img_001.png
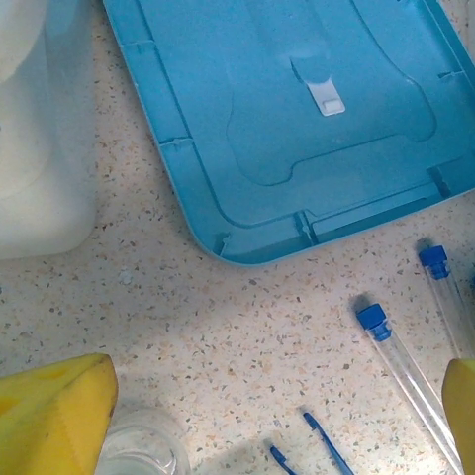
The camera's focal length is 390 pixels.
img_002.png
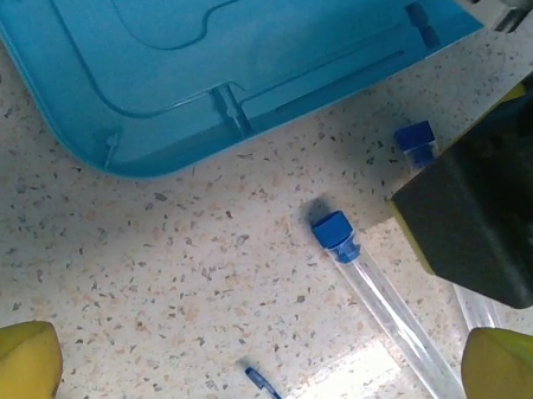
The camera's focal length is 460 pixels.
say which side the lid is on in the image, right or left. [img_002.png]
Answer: left
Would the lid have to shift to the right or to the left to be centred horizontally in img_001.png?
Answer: left
